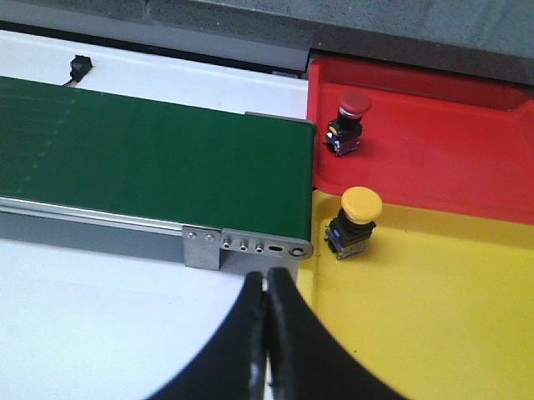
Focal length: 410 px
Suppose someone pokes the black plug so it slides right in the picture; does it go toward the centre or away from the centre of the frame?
Toward the centre

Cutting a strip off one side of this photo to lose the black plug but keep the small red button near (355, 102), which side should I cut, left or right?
Left

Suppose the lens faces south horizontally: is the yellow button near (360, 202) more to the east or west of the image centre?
West

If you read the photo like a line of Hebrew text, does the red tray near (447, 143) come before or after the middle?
Before

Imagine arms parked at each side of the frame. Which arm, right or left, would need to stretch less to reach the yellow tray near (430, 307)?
Right

